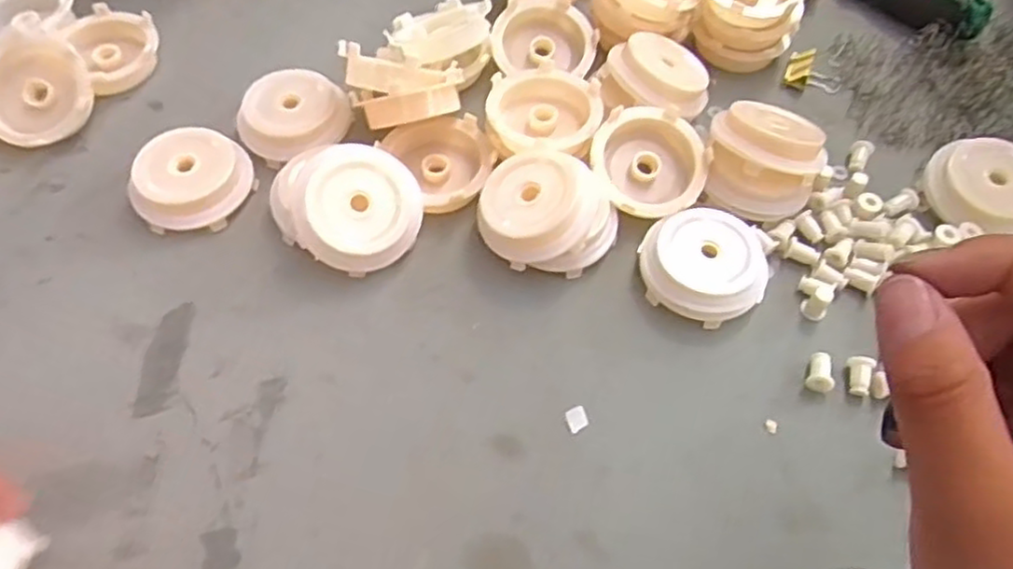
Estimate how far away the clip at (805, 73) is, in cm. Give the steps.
Edges: (781, 80), (839, 80)
True size: about 3.3 cm
Apparent size = 839 - 781 = 58 px
Focal length: about 720 px
Distance from the camera = focal length * true size / apparent size = 720 * 3.3 / 58 = 41.0 cm
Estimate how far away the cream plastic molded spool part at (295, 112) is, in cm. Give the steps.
Edges: (238, 136), (344, 91)
True size: about 6.1 cm
Apparent size = sqrt((344 - 238)^2 + (136 - 91)^2) = 115 px
Distance from the camera = focal length * true size / apparent size = 720 * 6.1 / 115 = 38.2 cm
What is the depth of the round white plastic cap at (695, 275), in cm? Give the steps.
Edges: (638, 267), (769, 267)
True size: about 6.2 cm
Apparent size = 769 - 638 = 131 px
Distance from the camera = focal length * true size / apparent size = 720 * 6.2 / 131 = 34.1 cm
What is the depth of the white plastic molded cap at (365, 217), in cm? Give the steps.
Edges: (358, 143), (358, 277)
True size: about 6.2 cm
Apparent size = 277 - 143 = 134 px
Distance from the camera = focal length * true size / apparent size = 720 * 6.2 / 134 = 33.3 cm
